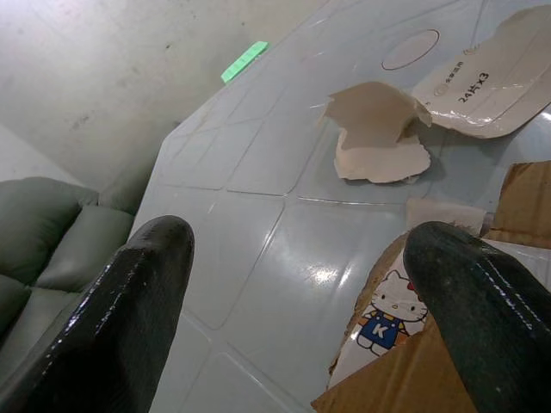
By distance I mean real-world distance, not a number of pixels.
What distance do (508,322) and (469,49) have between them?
21.9 centimetres

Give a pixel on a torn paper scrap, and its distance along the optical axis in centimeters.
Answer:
(380, 133), 21.3 centimeters

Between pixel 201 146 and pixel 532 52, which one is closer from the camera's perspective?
pixel 532 52

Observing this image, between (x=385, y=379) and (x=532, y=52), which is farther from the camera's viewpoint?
(x=532, y=52)

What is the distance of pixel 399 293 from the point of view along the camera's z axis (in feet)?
0.478

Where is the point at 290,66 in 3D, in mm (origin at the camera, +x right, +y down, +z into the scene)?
(20, -192, 475)

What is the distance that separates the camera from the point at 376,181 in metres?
0.201

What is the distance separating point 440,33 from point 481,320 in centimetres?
26.5

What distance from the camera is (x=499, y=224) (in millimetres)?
134

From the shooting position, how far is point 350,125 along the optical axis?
0.741 feet

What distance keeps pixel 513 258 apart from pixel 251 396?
0.136 m

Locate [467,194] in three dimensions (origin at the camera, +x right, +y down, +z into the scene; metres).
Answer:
(0.087, -0.006, 0.158)

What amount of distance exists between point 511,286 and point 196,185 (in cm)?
38.1

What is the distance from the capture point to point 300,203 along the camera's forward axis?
0.244 m

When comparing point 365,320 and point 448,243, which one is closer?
point 448,243

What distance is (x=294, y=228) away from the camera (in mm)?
230

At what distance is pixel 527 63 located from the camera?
0.184 m

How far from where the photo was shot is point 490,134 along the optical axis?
0.170m
